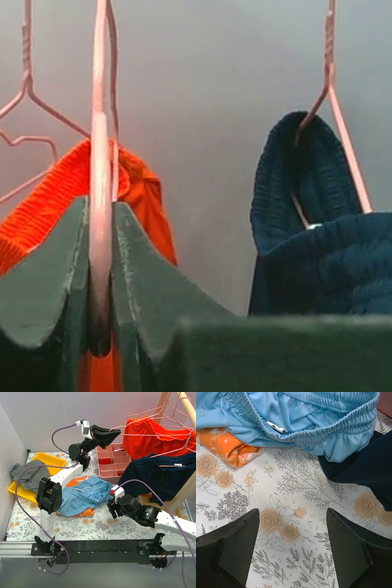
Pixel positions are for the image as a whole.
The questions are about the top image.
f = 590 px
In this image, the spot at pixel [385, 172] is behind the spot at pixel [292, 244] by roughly 0.338 m.
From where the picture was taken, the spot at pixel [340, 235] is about 0.290 m away.
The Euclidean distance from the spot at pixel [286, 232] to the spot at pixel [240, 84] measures 0.252 m.
